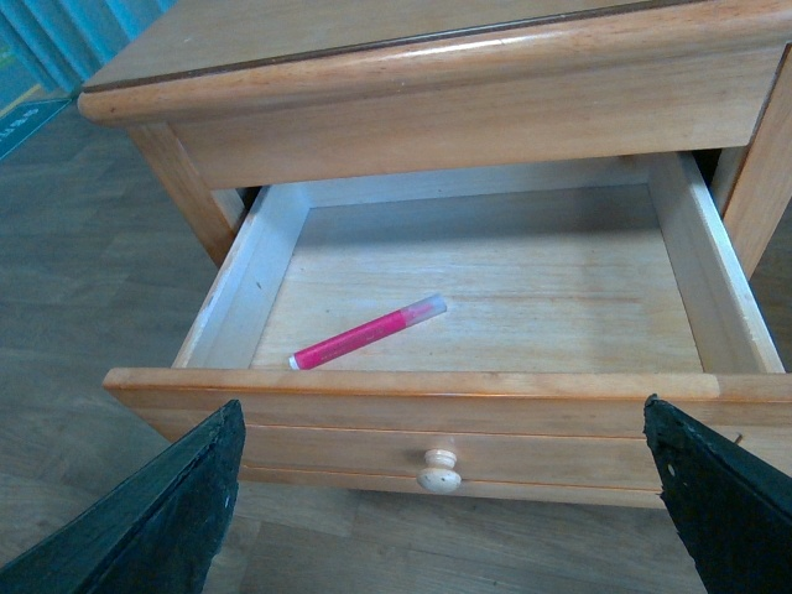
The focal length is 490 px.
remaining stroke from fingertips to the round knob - 11.5 cm
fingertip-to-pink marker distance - 29.2 cm
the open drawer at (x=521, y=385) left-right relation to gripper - right
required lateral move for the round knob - right
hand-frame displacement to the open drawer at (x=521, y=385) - right by 4.9 cm, down by 7.6 cm, forward by 10.1 cm
